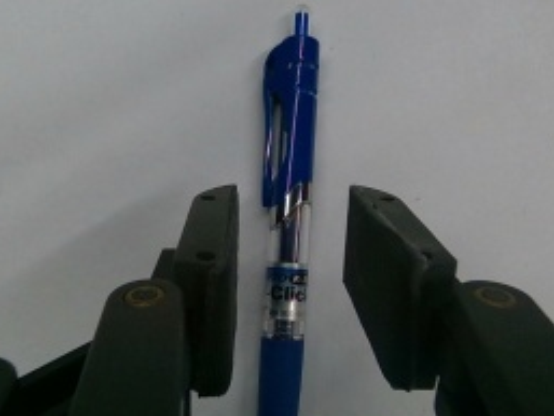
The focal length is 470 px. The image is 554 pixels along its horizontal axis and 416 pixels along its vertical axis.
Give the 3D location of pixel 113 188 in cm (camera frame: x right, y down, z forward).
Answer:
(-4.8, -0.6, 13.4)

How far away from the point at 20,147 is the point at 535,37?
0.163 meters

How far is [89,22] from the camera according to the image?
0.460 feet

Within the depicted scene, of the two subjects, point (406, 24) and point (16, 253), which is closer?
point (16, 253)

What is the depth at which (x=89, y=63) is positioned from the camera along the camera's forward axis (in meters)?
0.138

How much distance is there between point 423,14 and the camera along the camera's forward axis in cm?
15.1

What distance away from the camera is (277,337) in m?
0.125

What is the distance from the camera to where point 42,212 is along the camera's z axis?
131mm

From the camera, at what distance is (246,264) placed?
13.5cm

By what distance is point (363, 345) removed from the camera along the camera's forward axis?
0.443ft

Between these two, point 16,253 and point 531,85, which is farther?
point 531,85

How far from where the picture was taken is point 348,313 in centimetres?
13.6

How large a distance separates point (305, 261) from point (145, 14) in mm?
89

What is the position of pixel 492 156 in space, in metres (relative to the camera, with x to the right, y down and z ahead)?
(0.066, -0.016, 0.147)

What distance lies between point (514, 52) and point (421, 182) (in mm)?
53

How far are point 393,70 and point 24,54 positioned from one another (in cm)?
11.2

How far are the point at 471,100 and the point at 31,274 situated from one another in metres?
0.142

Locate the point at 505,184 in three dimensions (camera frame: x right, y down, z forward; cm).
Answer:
(7.0, -0.7, 14.6)

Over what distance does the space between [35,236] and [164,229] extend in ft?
0.121

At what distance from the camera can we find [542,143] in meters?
0.149
